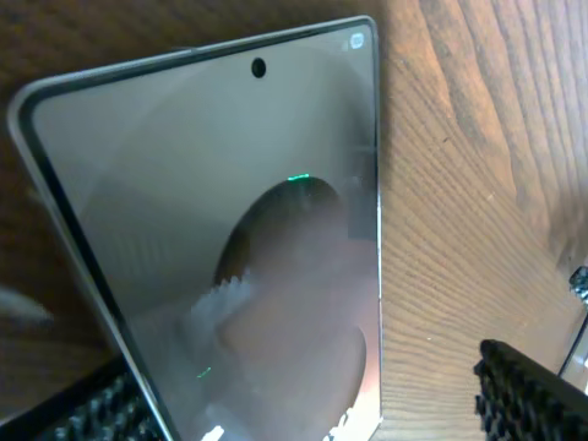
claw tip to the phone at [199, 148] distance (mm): 57
